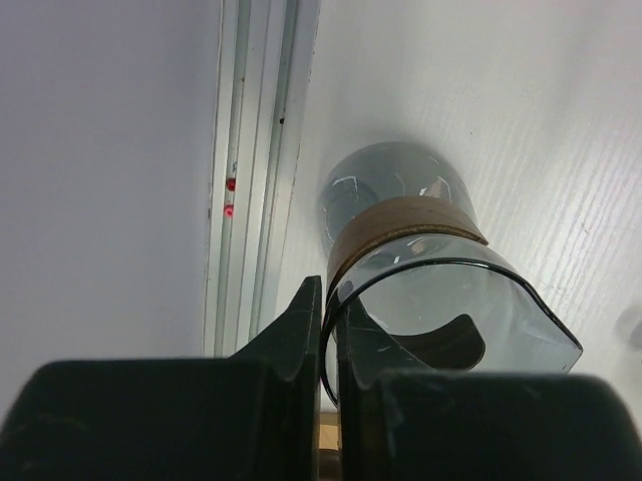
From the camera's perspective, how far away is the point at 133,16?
18.1 centimetres

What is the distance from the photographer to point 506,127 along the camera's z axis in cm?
21.0

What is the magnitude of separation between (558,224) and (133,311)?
261mm

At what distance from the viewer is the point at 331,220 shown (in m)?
0.24

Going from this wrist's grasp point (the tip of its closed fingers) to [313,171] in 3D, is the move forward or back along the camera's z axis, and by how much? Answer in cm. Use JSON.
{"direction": "forward", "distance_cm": 9.0}

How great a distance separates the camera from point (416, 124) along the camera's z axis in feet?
0.71

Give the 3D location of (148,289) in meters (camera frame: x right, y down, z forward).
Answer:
(-0.114, 0.031, 0.251)

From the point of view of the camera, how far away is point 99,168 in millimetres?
188

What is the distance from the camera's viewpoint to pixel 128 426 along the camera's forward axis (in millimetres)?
31

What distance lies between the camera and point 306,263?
0.859 feet

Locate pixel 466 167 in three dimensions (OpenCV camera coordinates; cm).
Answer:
(8.0, -4.2, 22.1)

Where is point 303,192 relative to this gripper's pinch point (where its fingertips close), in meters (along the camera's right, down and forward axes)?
(-0.015, -0.049, 0.097)

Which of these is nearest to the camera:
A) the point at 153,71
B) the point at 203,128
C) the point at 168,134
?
the point at 153,71

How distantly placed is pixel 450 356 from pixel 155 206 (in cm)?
18.5

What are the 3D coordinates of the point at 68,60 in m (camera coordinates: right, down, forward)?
(-0.106, -0.074, 0.159)

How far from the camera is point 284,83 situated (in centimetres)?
23.1

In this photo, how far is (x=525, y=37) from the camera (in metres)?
0.19

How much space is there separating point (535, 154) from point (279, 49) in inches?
6.12

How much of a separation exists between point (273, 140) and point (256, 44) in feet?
0.19

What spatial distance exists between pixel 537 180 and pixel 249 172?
0.590ft

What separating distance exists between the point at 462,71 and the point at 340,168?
0.08m

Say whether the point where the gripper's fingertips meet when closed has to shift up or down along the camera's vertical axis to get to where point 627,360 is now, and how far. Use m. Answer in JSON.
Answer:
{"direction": "down", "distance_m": 0.058}

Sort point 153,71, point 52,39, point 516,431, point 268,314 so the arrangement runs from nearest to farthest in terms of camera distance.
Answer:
point 516,431, point 52,39, point 153,71, point 268,314

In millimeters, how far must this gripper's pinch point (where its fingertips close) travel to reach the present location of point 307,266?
114

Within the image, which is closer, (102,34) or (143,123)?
(102,34)

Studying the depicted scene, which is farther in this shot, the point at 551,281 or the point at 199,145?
the point at 199,145

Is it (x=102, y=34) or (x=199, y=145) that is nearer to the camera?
(x=102, y=34)
